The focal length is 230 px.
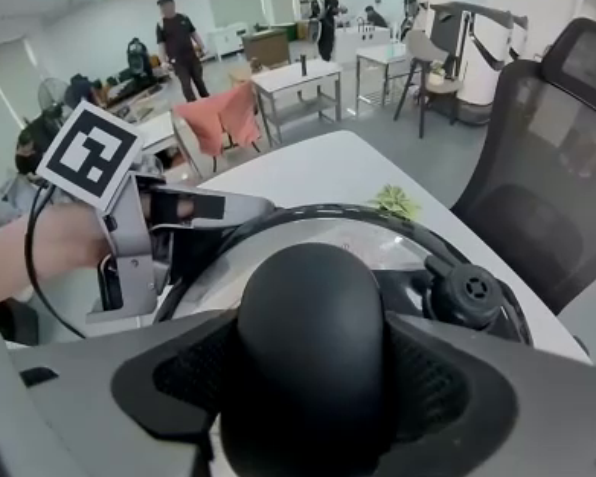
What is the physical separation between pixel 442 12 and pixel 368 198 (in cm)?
220.8

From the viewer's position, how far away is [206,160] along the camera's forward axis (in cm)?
194.0

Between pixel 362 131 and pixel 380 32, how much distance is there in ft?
12.557

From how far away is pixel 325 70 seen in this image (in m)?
1.611

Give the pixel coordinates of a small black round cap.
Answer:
(474,291)

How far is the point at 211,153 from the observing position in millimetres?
1848

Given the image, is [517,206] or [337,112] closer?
[517,206]

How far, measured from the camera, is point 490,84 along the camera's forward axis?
1.337m

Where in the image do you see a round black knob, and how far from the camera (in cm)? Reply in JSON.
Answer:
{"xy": [311, 316], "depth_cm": 9.2}

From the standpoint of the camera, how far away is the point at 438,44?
54.51 inches

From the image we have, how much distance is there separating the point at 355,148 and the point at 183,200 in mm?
481

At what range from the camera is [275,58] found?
10.918 feet

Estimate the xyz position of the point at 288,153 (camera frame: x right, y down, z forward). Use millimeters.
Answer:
(-26, -224, 579)

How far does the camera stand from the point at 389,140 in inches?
68.24

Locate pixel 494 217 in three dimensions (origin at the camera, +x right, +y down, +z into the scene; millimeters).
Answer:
(537, -40, 508)

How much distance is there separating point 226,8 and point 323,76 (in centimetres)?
473.4

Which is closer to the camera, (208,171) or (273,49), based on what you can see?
(208,171)

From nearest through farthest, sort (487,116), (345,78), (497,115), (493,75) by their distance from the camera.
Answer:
(497,115) < (493,75) < (487,116) < (345,78)

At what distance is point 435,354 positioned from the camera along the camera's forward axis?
0.220ft
